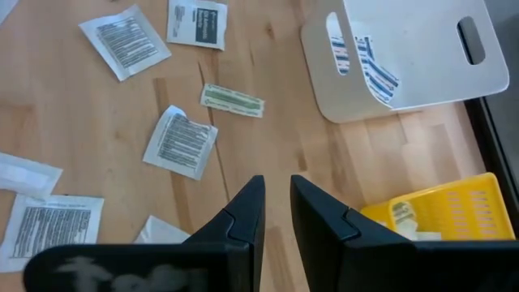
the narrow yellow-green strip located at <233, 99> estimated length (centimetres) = 6.2
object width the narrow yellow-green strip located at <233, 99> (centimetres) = 2.1
